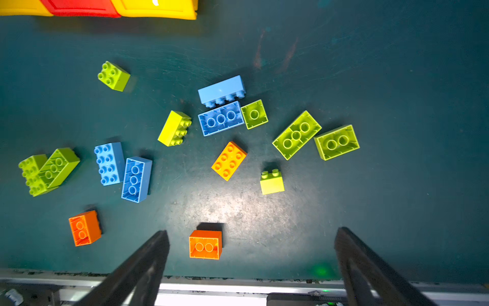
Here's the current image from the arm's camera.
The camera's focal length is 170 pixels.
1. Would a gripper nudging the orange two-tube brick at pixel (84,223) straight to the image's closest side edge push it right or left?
left
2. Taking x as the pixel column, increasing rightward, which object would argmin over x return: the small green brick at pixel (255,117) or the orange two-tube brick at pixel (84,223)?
the orange two-tube brick
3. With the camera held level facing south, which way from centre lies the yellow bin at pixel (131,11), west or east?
east
